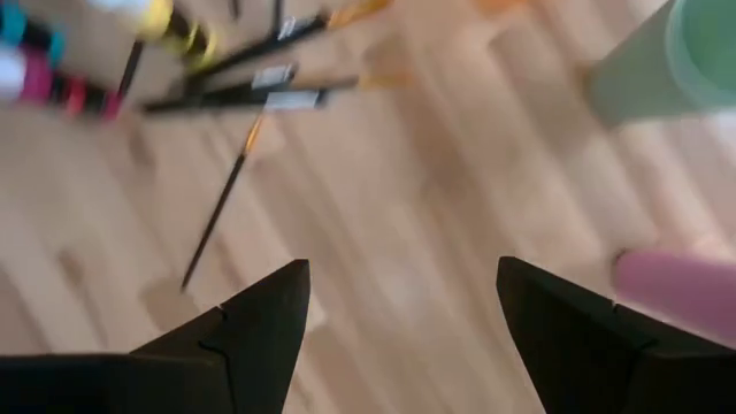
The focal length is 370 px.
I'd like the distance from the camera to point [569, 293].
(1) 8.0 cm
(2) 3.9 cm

1

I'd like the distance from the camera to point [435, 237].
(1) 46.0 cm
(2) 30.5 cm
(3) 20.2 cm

2

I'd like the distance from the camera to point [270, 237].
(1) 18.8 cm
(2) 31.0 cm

2

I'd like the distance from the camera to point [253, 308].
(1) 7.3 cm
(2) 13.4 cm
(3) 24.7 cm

1

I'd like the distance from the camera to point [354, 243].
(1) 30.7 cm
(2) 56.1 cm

1

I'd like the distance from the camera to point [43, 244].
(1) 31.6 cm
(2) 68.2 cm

1

